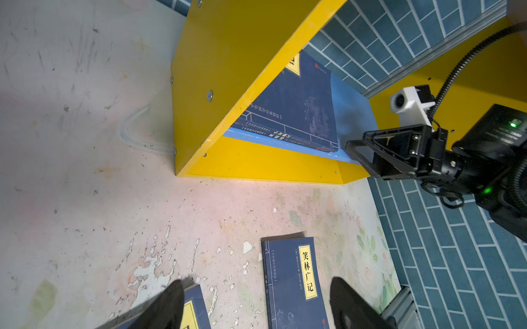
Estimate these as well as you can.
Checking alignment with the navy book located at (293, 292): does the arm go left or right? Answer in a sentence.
Relative to my fingers, the navy book located at (293, 292) is on my right.

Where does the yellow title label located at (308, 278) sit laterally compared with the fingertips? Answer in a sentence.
Lining my fingers up with the yellow title label located at (308, 278) takes a sideways move of 4 inches right.

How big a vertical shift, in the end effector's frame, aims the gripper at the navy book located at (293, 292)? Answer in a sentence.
In the gripper's own frame, the navy book located at (293, 292)'s up/down displacement from the approach line is 9 inches down.

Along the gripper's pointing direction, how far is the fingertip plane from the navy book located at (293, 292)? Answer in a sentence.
The along-axis distance from the fingertips to the navy book located at (293, 292) works out to 6 inches.

